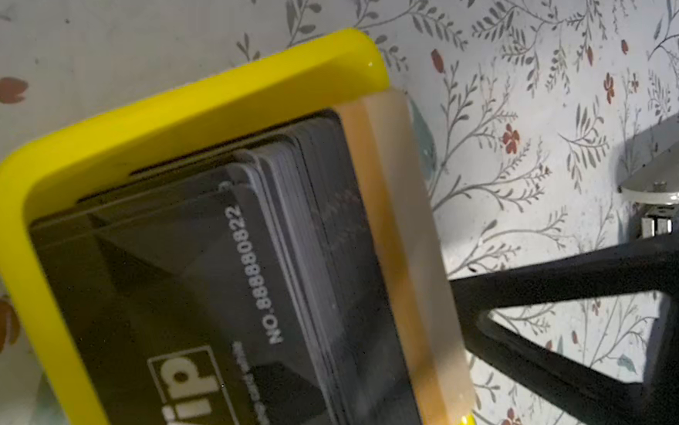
The range from the camera to pixel <194, 220> is 0.084 meters.
Of the two, pixel <52, 397> and pixel <462, 133>, the one nearest the camera is pixel <52, 397>.
Along the camera's viewing axis, pixel <539, 374> is 0.162 meters out.
Pixel <96, 42> sits 0.115 meters from the camera.
Pixel <93, 65> and pixel <447, 12> differ in depth, and the closer of them is pixel <93, 65>.
